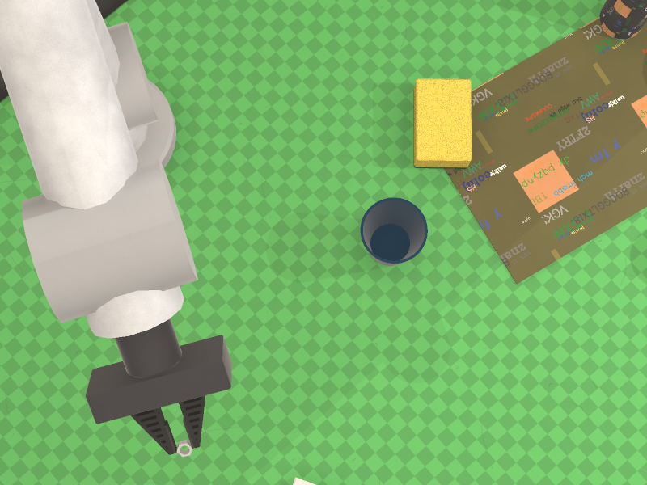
The distance from the camera to point (407, 214) comes out to 1.39 metres.
Ranking the cup located at (394, 231) and point (200, 393) by depth, the farther comes out as the cup located at (394, 231).
The camera depth at point (186, 204) is 1.44 metres.
